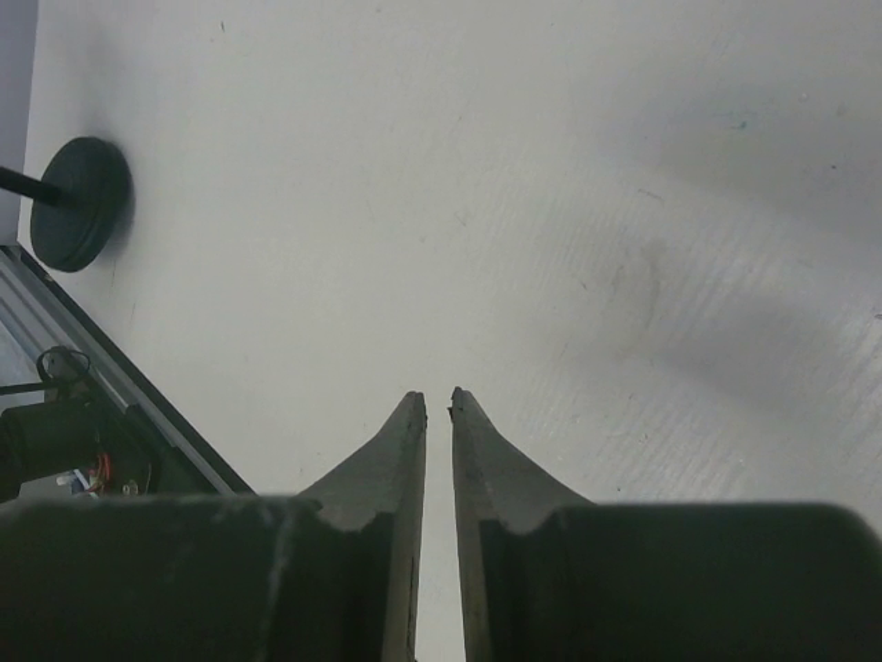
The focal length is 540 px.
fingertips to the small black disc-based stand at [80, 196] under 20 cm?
Nope.
